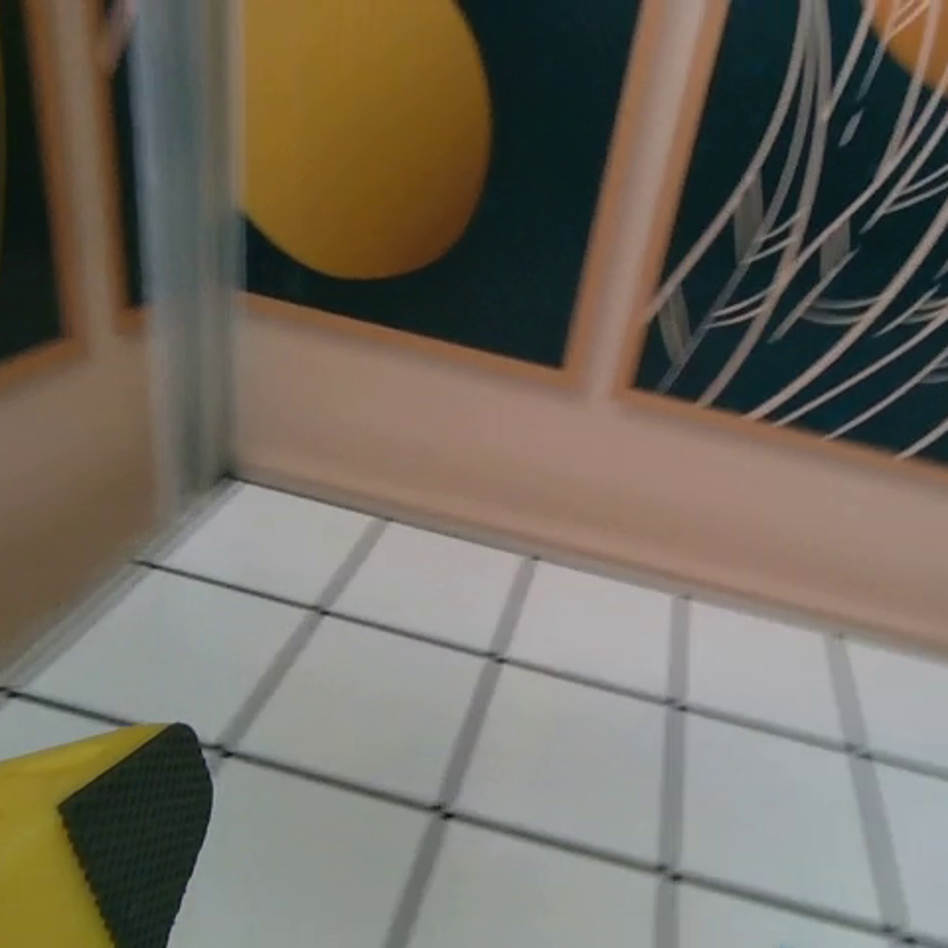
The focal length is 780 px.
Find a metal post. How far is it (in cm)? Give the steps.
Location: (186, 237)
Edges: (142, 256), (239, 251)
Apparent size = √((239 - 142)² + (256 - 251)²) = 97 px
Actual size ≈ 5.5 cm
Depth = focal length × actual size / apparent size = 780 × 5.5 / 97 = 44.2 cm
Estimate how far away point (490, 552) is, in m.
0.506
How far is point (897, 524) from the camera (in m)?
0.504
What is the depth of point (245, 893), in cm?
28.7
